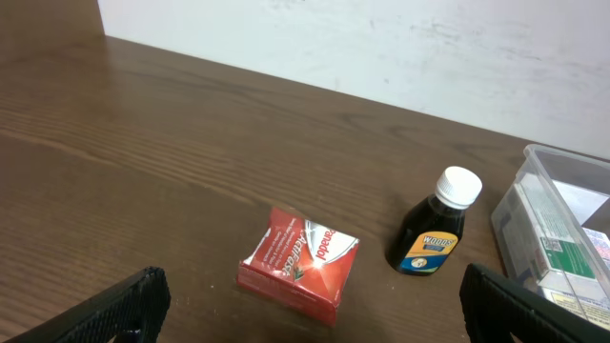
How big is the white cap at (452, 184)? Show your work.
Real size ~ 3.0 cm
Edges: (440, 176), (475, 198)
Size in the image = sqrt((475 - 440)**2 + (198 - 176)**2) = 41 px
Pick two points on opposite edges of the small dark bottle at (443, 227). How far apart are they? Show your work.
Real size ~ 4.5 cm
Edges: (414, 208), (460, 238)
Size in the image = sqrt((460 - 414)**2 + (238 - 208)**2) = 55 px
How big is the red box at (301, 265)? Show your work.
Real size ~ 7.5 cm
Edges: (256, 248), (344, 282)
Size in the image = sqrt((344 - 256)**2 + (282 - 248)**2) = 94 px
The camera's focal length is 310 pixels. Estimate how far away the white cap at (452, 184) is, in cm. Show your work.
Depth = focal length * real size / size in the image = 310 * 3.0 / 41 = 22.7 cm
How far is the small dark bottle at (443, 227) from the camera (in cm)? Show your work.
Depth = focal length * real size / size in the image = 310 * 4.5 / 55 = 25.4 cm
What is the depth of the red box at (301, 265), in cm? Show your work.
Depth = focal length * real size / size in the image = 310 * 7.5 / 94 = 24.7 cm
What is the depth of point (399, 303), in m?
0.27
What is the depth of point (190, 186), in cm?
34.5
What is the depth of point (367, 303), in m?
0.27
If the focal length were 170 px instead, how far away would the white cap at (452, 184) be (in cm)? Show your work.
Depth = focal length * real size / size in the image = 170 * 3.0 / 41 = 12.4 cm
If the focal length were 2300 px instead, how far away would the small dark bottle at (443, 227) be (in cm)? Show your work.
Depth = focal length * real size / size in the image = 2300 * 4.5 / 55 = 188.2 cm
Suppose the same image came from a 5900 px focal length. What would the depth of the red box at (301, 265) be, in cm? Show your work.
Depth = focal length * real size / size in the image = 5900 * 7.5 / 94 = 470.7 cm
